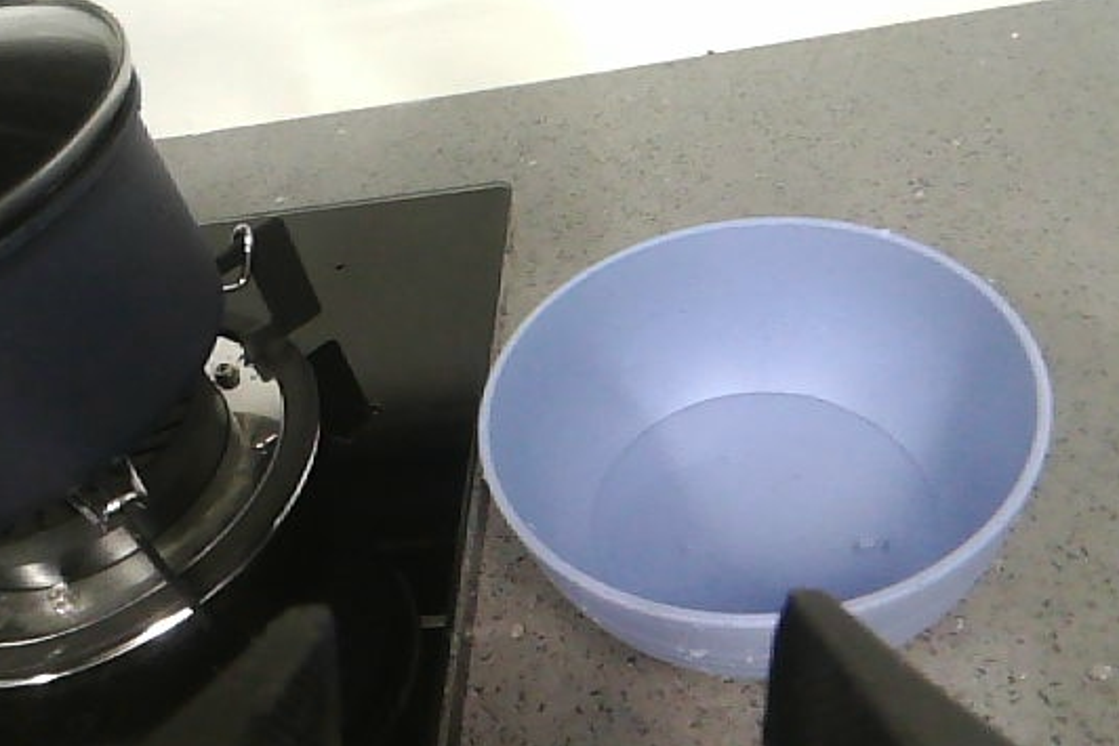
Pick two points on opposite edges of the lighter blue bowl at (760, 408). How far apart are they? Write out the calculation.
Actual span ~ 14.2 cm
Edges: (498, 507), (1046, 374)
Span in the image = sqrt((1046 - 498)**2 + (507 - 374)**2) = 564 px
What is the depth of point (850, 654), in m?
0.097
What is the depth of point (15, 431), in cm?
28.4
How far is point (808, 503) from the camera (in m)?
0.326
